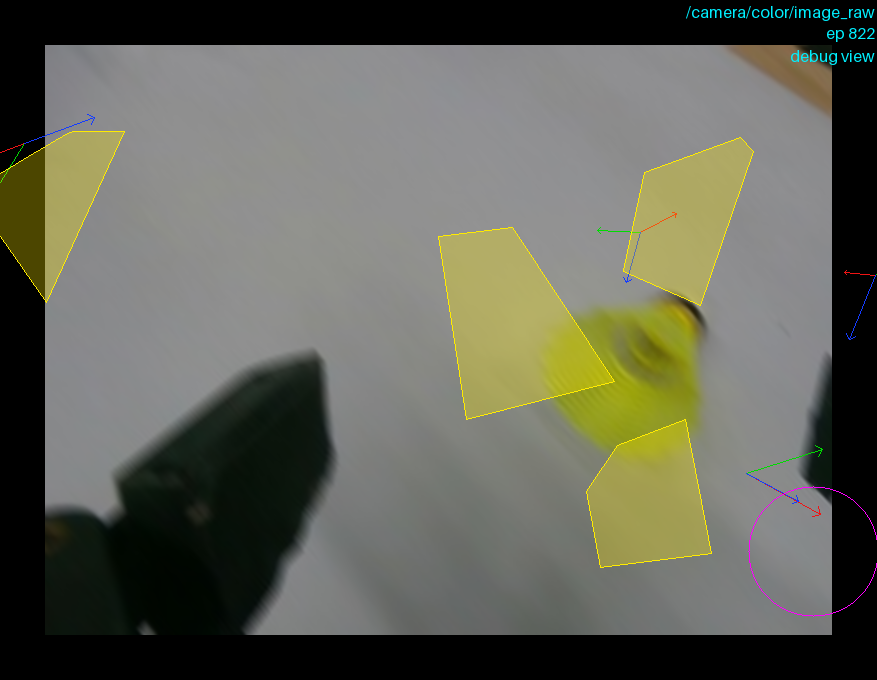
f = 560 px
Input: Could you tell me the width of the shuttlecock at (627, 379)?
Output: 0.066 m
